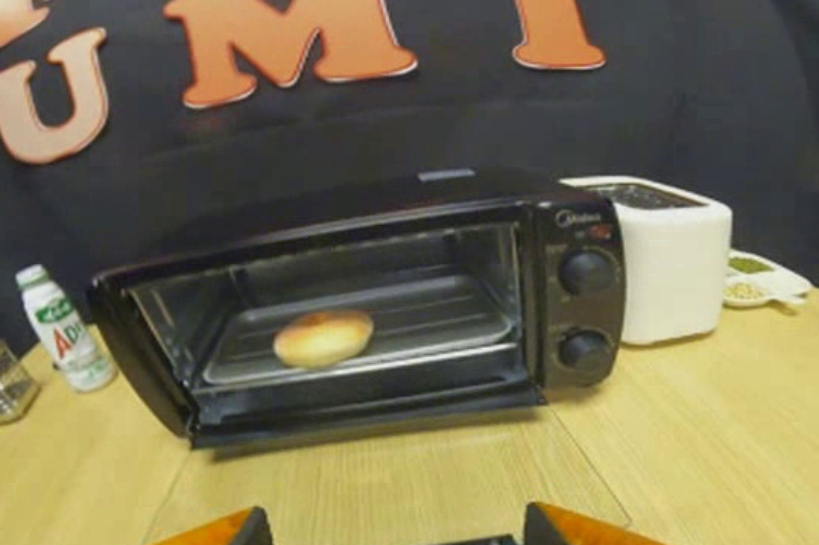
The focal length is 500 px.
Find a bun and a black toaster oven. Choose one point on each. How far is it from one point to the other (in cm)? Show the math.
Bun: at (324, 337), depth ≈ 34.1 cm
Black toaster oven: at (520, 342), depth ≈ 34.1 cm
Gap in the image plane ≈ 13.7 cm
Depth gap = 34.1 − 34.1 = 0.0 cm
Total distance = √(gap in the image plane² + depth gap²) = √(13.7² + 0.0²) = 13.7 cm
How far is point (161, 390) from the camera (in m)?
0.343
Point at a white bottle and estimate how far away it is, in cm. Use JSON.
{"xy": [67, 337], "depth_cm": 48.2}
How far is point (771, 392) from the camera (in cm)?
31.9
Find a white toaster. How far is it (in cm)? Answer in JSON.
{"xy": [675, 223], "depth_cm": 34.6}
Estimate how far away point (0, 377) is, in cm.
47.5
